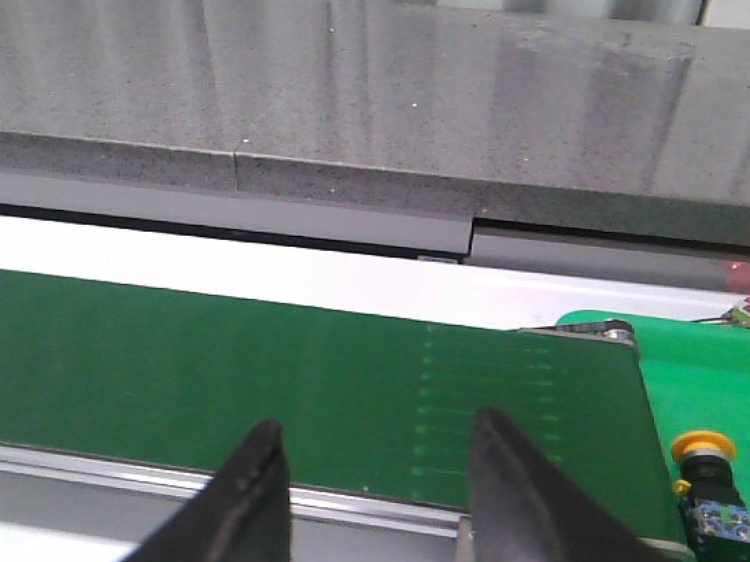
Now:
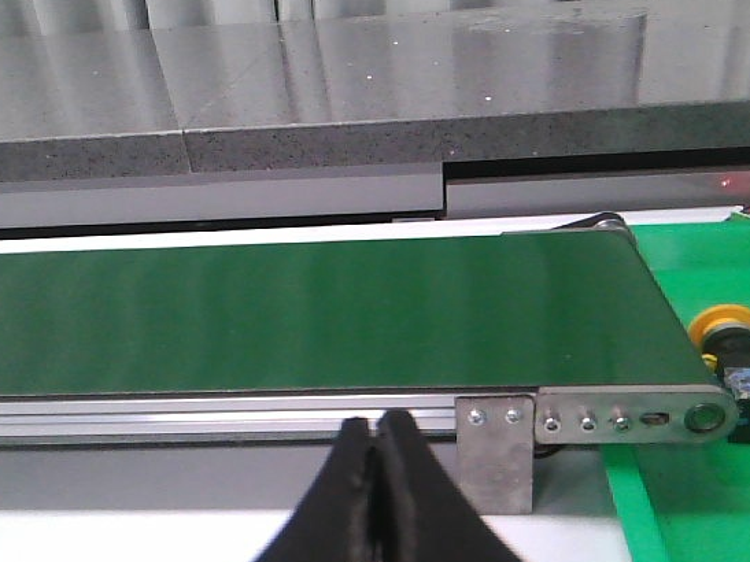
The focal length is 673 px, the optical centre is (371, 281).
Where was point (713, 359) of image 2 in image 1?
[687, 485]
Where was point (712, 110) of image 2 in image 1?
[734, 211]
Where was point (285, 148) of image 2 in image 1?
[328, 183]
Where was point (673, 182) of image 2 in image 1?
[686, 264]
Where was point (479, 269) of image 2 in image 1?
[494, 369]
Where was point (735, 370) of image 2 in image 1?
[704, 502]
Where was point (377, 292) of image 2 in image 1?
[402, 383]
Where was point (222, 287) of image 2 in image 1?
[264, 352]
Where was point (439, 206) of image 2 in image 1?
[464, 251]
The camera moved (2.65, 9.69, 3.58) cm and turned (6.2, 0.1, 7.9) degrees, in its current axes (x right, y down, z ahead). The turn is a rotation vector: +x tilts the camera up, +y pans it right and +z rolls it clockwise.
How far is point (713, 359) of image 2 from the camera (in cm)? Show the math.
Same point in image 1: (687, 485)
Lens distortion: small
Corrected for the turn = (687, 485) rotated by (-6.2, -0.1, -7.9) degrees = (728, 519)
Parallax in y = 519 - 359 = 160 px
Pixels from centre = 519 - 281 = 238 px
Depth = (focal length * move down - pixels from centre * move ahead) / parallax = (673 * 9.69 - 238 * 3.58) / 160 = (6521.37 - 852.04) / 160 = 5669.33 / 160 = 35.4 cm
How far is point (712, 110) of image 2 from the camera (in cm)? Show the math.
Same point in image 1: (734, 211)
Lens distortion: small
Corrected for the turn = (734, 211) rotated by (-6.2, -0.1, -7.9) degrees = (721, 235)
Parallax in y = 235 - 110 = 125 px
Pixels from centre = 235 - 281 = -46 px
Depth = (focal length * move down - pixels from centre * move ahead) / parallax = (673 * 9.69 - (-46) * 3.58) / 125 = (6521.37 - (-164.68)) / 125 = 6686.05 / 125 = 53.5 cm
